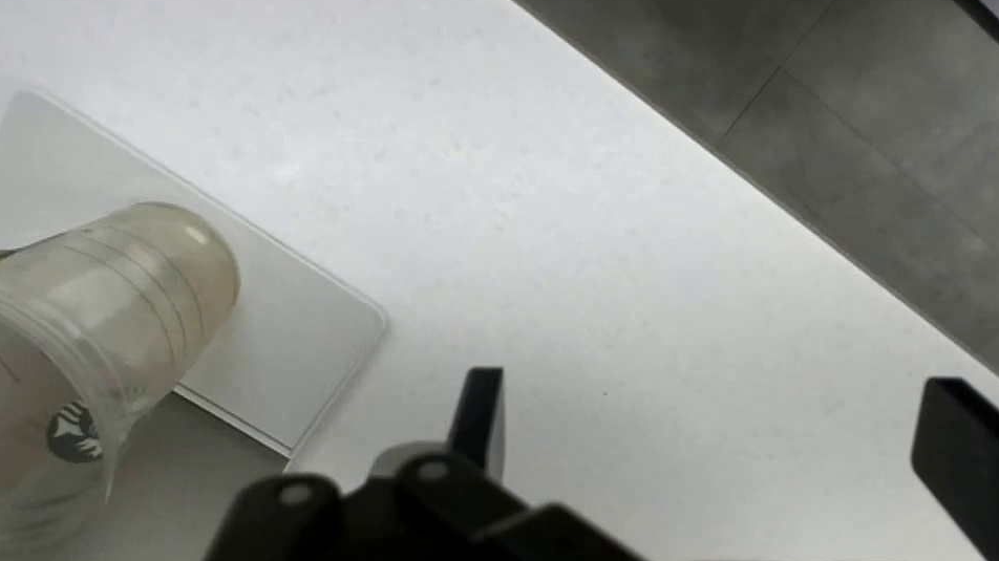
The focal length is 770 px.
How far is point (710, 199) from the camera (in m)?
0.358
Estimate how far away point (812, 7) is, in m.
1.138
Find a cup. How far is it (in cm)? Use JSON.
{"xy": [133, 300], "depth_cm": 26.5}
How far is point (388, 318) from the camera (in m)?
0.383
